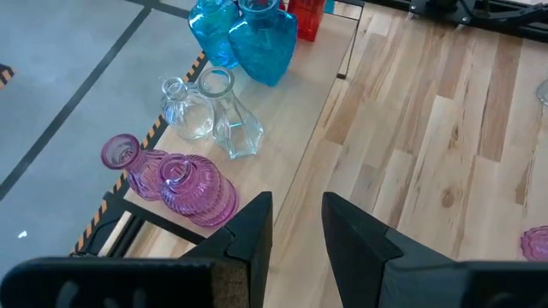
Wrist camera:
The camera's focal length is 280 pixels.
In the camera view, is neither 'the gripper is left of the ribbed pink vase at pixel (x=199, y=192)' nor 'the ribbed pink vase at pixel (x=199, y=192) is right of the gripper' false? no
In a coordinate system for this image where y increases upward, would the ribbed pink vase at pixel (x=199, y=192) get a higher y value than the large teal-blue vase at pixel (x=263, y=31)? no
